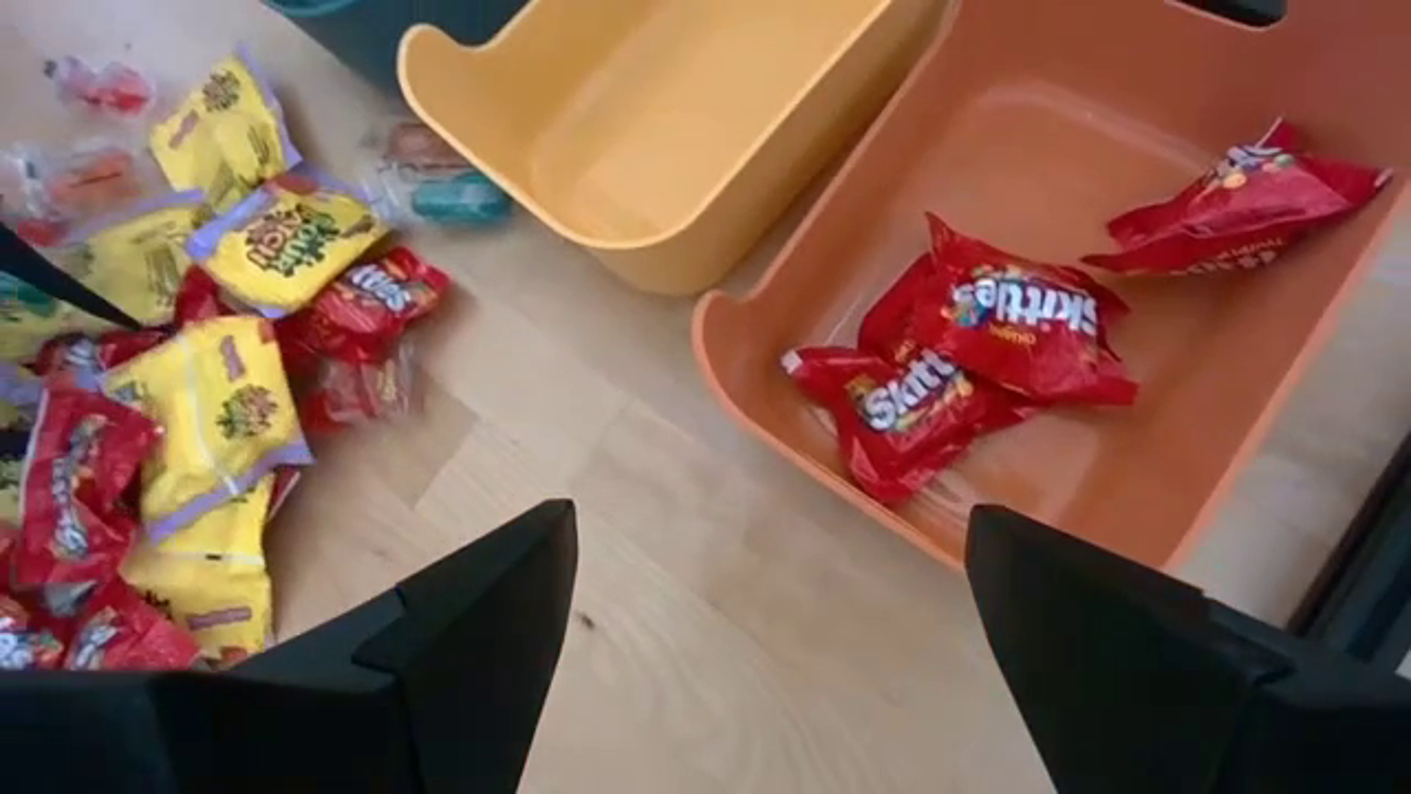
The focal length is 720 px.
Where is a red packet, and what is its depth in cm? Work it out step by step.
Pixel: (1275, 190)
Endpoints: (1211, 173), (1265, 264)
Apparent size = sqrt((1265 - 1211)**2 + (264 - 173)**2) = 106 px
Physical size ~ 3.4 cm
Depth = focal length * physical size / apparent size = 720 * 3.4 / 106 = 23.1 cm
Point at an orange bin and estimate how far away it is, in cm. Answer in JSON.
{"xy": [1070, 102], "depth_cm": 28.4}
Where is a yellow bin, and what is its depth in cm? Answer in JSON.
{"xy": [653, 113], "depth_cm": 32.7}
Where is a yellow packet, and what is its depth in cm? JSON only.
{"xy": [208, 384], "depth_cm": 29.0}
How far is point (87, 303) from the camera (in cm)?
31.2
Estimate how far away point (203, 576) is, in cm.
29.7
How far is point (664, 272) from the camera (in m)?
0.257
